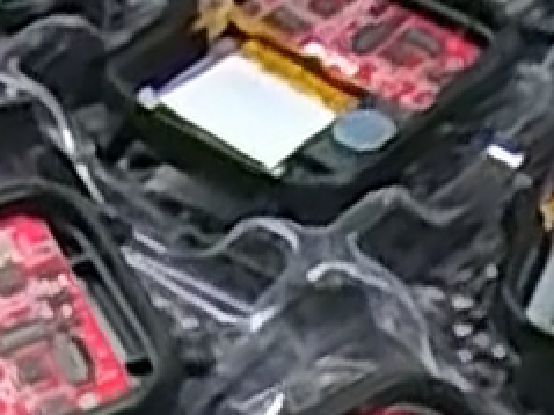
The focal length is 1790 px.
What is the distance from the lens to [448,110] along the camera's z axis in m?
0.207

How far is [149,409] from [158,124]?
0.046m

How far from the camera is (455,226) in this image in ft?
0.663

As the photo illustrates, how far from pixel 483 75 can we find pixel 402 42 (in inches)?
0.48

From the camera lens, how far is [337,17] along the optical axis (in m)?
0.224

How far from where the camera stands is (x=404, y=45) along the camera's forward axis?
21.8 centimetres

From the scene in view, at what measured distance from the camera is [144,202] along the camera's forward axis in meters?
0.205

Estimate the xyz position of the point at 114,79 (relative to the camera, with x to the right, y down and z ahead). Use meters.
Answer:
(-0.019, -0.015, 0.216)

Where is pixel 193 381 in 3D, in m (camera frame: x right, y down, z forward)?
(-0.008, 0.018, 0.183)

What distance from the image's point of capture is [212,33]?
224 millimetres

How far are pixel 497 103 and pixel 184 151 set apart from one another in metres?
0.038

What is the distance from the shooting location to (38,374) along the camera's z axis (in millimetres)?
182

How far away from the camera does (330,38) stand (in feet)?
0.726

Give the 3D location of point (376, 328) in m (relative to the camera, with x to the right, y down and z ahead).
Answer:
(0.011, 0.013, 0.188)

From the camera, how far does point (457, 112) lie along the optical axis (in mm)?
208

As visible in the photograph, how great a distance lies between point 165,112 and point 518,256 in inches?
1.86

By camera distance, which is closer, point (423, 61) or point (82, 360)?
point (82, 360)
